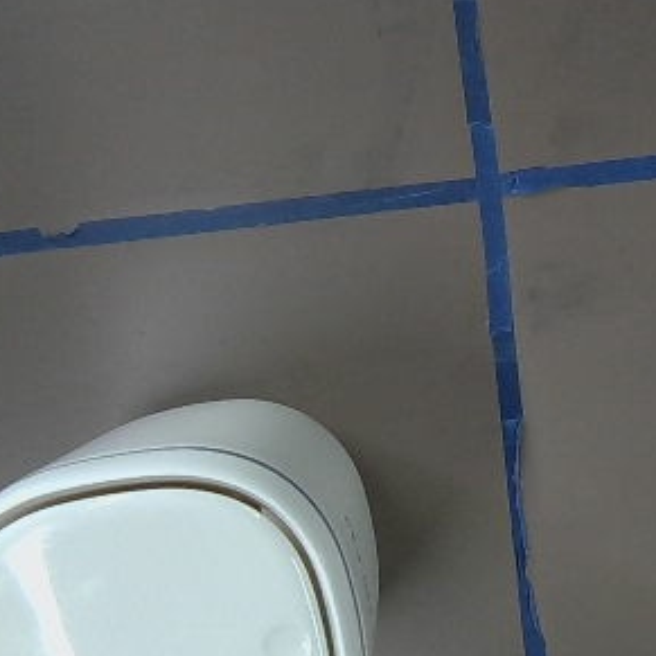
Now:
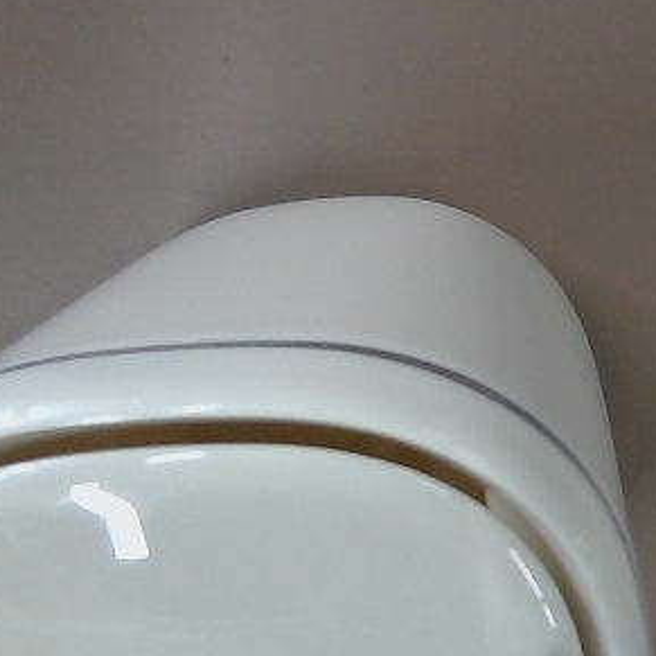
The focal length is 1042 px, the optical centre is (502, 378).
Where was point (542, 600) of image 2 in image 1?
[289, 556]
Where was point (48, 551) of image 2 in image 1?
[60, 550]
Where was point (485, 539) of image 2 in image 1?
[259, 527]
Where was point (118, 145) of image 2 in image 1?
[77, 385]
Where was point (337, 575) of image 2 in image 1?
[193, 551]
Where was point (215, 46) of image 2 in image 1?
[134, 325]
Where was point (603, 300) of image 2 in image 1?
[371, 452]
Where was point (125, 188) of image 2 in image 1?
[81, 410]
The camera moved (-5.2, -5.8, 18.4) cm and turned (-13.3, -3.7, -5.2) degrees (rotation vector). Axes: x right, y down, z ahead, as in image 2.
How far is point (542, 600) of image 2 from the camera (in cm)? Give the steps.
Match in image 1: (289, 556)
Lens distortion: small
Without the rotation = (289, 556) rotated by (13.3, 3.7, 5.2) degrees = (356, 295)
Shift in y = 295 - 600 = -305 px
Pixels from centre = 295 - 378 = -83 px
Depth = (focal length * move down - pixels from centre * move ahead) / shift = (1042 * (-5.8) - (-83) * 18.4) / (-305) = (-6043.6 - (-1527.2)) / (-305) = -4516.4 / (-305) = 14.8 cm
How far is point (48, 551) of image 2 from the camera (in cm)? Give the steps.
Match in image 1: (60, 550)
Lens distortion: small
Without the rotation = (60, 550) rotated by (13.3, 3.7, 5.2) degrees = (138, 269)
Shift in y = 269 - 551 = -282 px
Pixels from centre = 269 - 378 = -109 px
Depth = (focal length * move down - pixels from centre * move ahead) / shift = (1042 * (-5.8) - (-109) * 18.4) / (-282) = (-6043.6 - (-2005.6)) / (-282) = -4038 / (-282) = 14.3 cm
